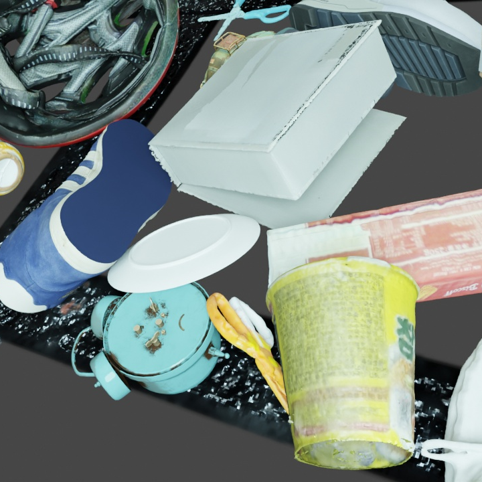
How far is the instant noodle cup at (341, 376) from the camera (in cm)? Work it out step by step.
Edge pixels: (348, 256), (346, 470)
True size parallel to the image plane ≈ 13.4 cm
Size in the image = √((348 − 346)² + (470 − 256)²) = 214 px
Focal length ≈ 610 px
Distance from the camera = focal length × true size ÷ size in the image = 610 × 13.4 ÷ 214 = 38.2 cm
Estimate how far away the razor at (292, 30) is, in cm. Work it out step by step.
Edge pixels: (278, 31), (391, 92)
True size parallel to the image plane ≈ 12.8 cm
Size in the image = √((391 − 278)² + (92 − 31)²) = 128 px
Distance from the camera = focal length × true size ÷ size in the image = 610 × 12.8 ÷ 128 = 61.0 cm
